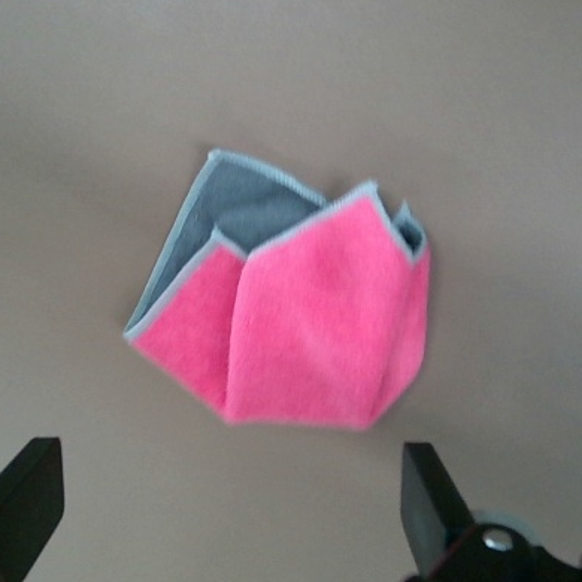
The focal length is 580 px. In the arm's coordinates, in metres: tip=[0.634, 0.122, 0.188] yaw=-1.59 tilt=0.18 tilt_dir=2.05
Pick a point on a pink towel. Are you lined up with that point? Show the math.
Pink towel: pixel (282, 308)
Going straight down, the gripper lands at: (299, 293)
Gap right in the picture ≈ -0.010 m
Gap up in the picture ≈ -0.009 m
Picture right, in the arm's axes = (cos(yaw), sin(yaw)) = (cos(-1.59), sin(-1.59)) = (-0.019, -1.000)
Picture up, in the arm's axes = (-sin(yaw), cos(yaw)) = (1.000, -0.019)
Move = gap right × picture right + gap up × picture up = -0.010 × (-0.019, -1.000) + (-0.009) × (1.000, -0.019) = (-0.009, 0.010) m
Target = tip + move = (0.634, 0.122) + (-0.009, 0.010) = (0.625, 0.132) m
Distance to move = √((-0.009)² + 0.010²) = 0.013 m
Lined up (within 0.02 m)? 0.013 < 0.02, so yes
